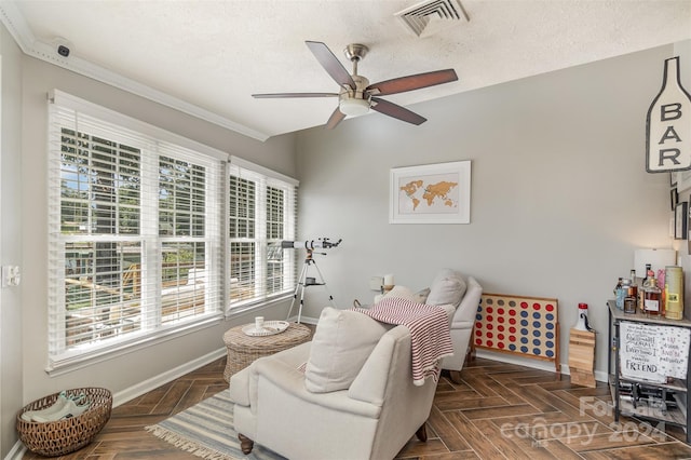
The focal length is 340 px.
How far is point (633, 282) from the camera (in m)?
2.57
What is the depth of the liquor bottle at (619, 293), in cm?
277.6
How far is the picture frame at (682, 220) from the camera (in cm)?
260.4
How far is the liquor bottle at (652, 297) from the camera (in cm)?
245.3
